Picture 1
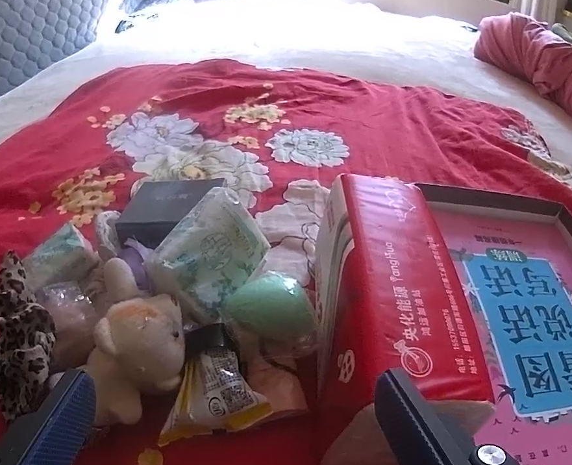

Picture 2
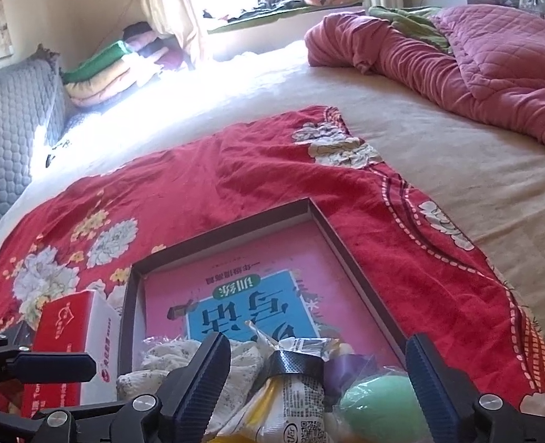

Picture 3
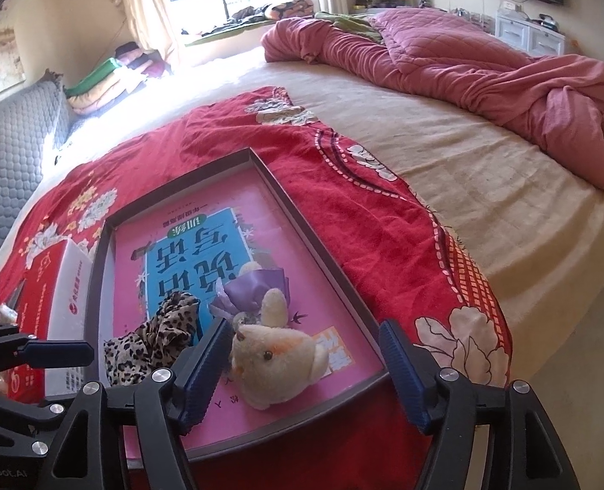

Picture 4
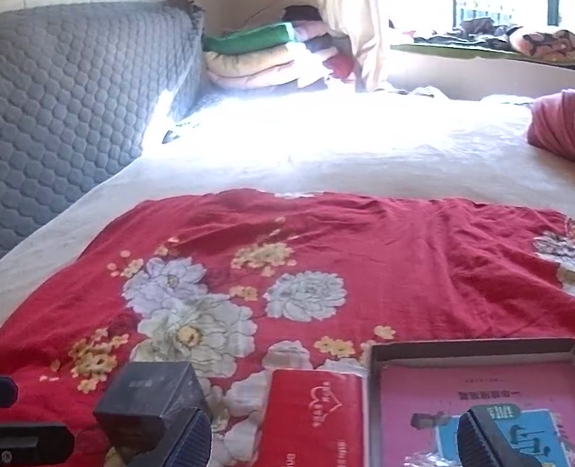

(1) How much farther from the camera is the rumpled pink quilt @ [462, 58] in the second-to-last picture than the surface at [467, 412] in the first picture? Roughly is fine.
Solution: 24 centimetres
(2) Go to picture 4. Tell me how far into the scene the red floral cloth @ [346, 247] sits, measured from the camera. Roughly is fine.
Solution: 60 centimetres
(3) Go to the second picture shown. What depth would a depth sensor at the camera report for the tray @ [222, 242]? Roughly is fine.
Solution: 36 centimetres
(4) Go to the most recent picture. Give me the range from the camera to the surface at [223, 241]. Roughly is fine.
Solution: 65 centimetres
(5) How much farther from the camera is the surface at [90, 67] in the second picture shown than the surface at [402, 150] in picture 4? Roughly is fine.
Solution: 56 centimetres
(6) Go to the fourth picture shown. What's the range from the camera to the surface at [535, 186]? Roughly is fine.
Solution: 76 centimetres
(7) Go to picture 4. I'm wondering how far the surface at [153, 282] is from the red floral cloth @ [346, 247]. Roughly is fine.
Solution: 29 centimetres
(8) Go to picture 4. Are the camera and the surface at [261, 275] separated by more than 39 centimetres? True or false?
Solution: true
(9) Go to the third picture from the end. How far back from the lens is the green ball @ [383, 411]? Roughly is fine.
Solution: 13 centimetres
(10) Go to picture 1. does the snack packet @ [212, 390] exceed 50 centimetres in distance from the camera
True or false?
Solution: false
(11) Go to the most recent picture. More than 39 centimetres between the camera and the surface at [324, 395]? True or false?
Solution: false
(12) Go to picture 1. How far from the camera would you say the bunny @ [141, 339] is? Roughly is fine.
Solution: 19 centimetres
